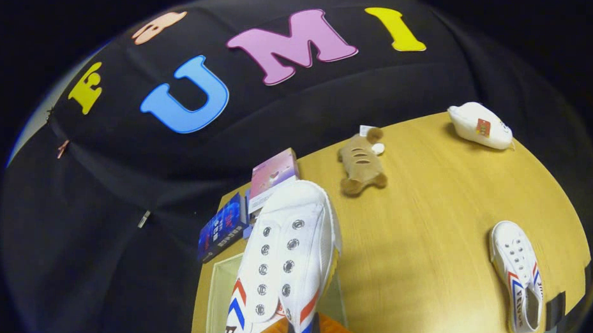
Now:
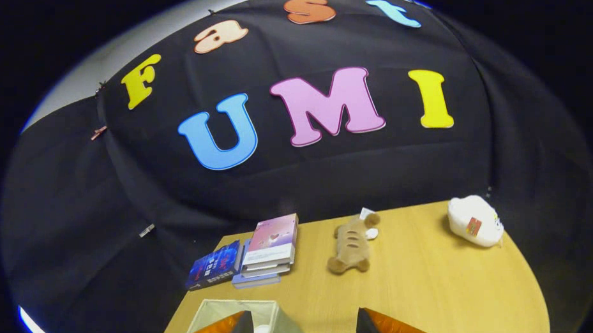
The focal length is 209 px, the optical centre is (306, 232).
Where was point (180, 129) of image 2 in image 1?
[142, 108]
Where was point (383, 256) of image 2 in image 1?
[399, 168]
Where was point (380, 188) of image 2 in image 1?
[371, 109]
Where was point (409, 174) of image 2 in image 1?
[397, 91]
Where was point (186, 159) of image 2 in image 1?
[158, 133]
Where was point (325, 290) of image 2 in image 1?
[346, 216]
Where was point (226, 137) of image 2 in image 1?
[193, 98]
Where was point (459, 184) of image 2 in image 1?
[450, 97]
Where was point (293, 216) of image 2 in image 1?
[289, 151]
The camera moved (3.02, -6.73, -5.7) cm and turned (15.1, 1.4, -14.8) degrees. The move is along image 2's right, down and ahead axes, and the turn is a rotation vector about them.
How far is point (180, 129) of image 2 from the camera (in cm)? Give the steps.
Match in image 1: (142, 108)
Lens distortion: too large to triangulate
Depth ≈ 67.8 cm
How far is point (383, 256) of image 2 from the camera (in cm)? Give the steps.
Match in image 1: (399, 168)
Lens distortion: too large to triangulate
Depth ≈ 59.2 cm
